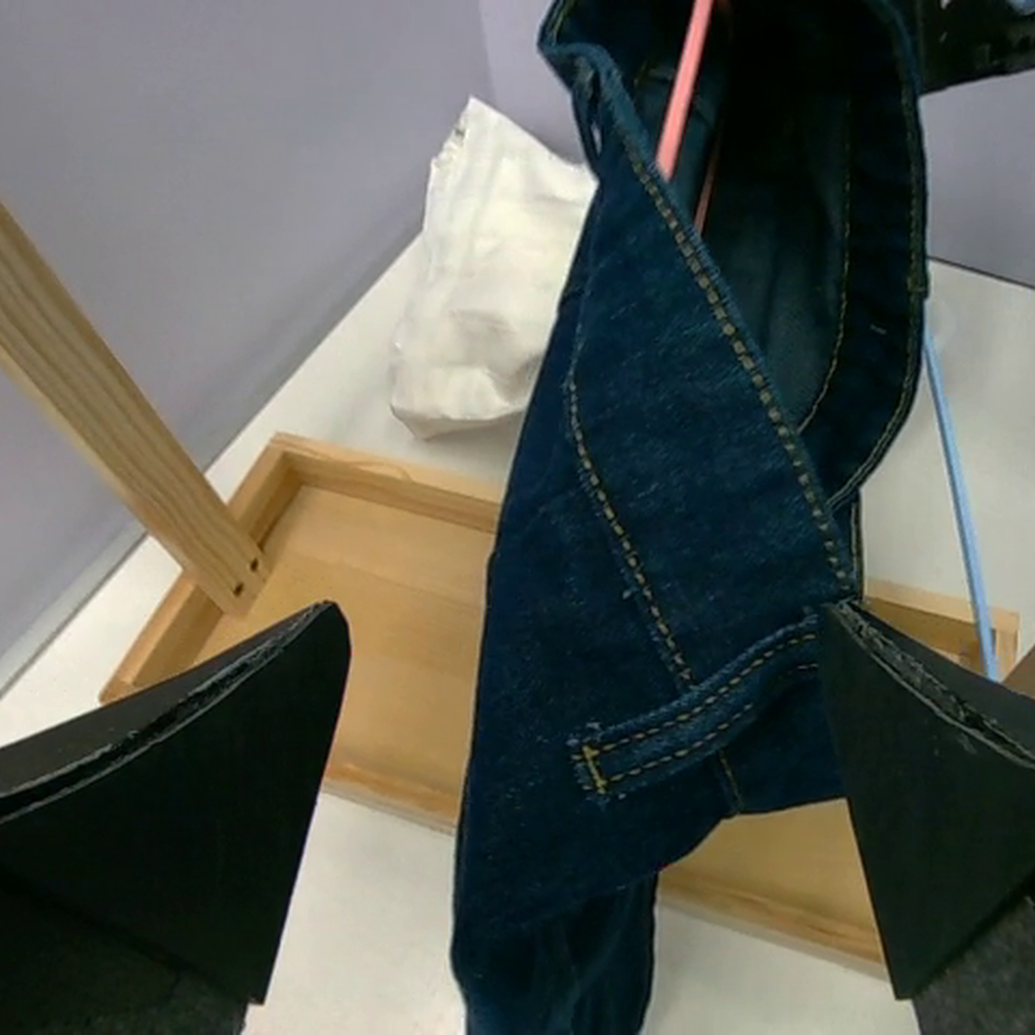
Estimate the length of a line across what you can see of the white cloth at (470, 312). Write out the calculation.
True span: about 24.3 cm
Endpoints: (434, 434), (525, 135)
Apparent span = sqrt((525 - 434)^2 + (434 - 135)^2) = 313 px
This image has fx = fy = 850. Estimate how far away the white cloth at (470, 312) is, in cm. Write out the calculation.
Depth = focal length * true span / apparent span = 850 * 24.3 / 313 = 66.0 cm
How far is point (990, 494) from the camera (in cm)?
67.7
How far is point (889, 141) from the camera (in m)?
0.285
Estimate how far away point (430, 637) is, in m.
0.621
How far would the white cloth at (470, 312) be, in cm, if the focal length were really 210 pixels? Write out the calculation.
Depth = focal length * true span / apparent span = 210 * 24.3 / 313 = 16.3 cm
